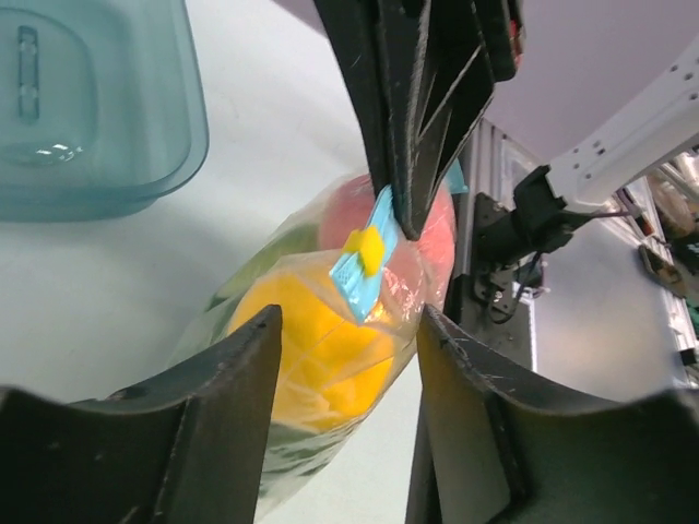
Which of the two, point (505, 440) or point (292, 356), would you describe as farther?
point (292, 356)

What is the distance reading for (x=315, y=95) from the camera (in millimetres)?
582

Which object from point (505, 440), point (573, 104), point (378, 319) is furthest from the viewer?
point (573, 104)

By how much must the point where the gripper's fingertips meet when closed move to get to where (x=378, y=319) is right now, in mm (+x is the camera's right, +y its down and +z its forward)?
(11, 4, 3)

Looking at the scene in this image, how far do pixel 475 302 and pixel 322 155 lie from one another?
0.876ft

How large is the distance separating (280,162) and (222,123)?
0.244 ft

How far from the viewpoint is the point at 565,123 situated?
0.768 metres

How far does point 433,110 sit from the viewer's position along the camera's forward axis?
16.4cm

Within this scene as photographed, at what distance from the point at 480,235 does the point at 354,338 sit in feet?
1.584

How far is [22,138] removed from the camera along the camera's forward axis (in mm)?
356

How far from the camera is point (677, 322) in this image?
0.801 metres

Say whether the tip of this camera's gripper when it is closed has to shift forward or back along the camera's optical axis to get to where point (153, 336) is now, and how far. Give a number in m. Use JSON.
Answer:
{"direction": "forward", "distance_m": 0.184}

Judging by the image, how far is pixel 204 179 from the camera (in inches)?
16.80

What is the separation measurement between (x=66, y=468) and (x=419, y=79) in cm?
14.4

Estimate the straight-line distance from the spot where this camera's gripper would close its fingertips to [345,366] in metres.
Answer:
0.023

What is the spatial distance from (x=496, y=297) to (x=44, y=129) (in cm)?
51.5

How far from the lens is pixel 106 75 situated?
0.426m

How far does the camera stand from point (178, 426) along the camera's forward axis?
6.3 centimetres

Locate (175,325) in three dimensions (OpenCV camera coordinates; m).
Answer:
(-0.143, 0.055, 0.345)

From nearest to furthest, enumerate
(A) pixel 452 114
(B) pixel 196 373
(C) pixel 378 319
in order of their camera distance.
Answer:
(B) pixel 196 373, (C) pixel 378 319, (A) pixel 452 114

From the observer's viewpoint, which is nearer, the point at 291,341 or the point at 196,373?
the point at 196,373

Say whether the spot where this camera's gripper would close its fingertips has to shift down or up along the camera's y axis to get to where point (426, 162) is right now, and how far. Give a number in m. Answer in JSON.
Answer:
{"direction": "up", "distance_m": 0.055}

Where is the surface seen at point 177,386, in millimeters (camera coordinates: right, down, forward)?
(-32, 24, 79)

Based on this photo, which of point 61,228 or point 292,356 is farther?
point 61,228

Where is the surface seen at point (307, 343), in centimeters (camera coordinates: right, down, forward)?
(-1.6, 3.0, 15.2)

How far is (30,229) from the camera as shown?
1.056 ft

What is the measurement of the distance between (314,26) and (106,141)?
1.322 feet
